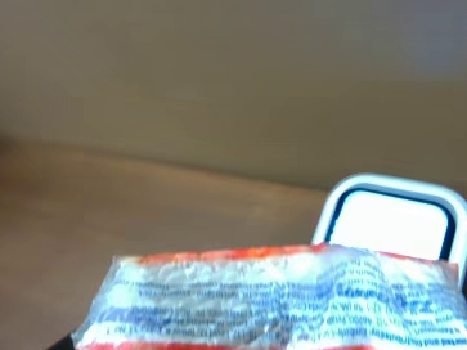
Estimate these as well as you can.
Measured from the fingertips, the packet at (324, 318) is 36 millimetres away.
